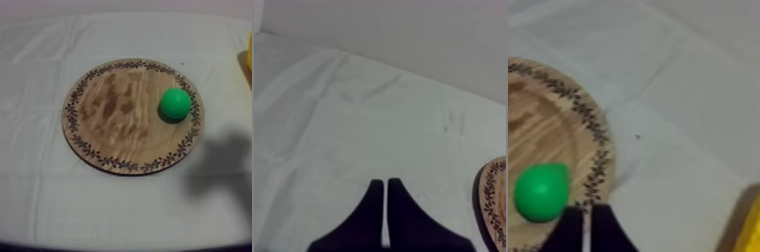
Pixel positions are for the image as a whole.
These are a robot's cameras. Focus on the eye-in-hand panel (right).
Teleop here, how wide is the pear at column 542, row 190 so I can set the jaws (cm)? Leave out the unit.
6.2
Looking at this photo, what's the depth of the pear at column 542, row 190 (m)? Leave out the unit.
0.411
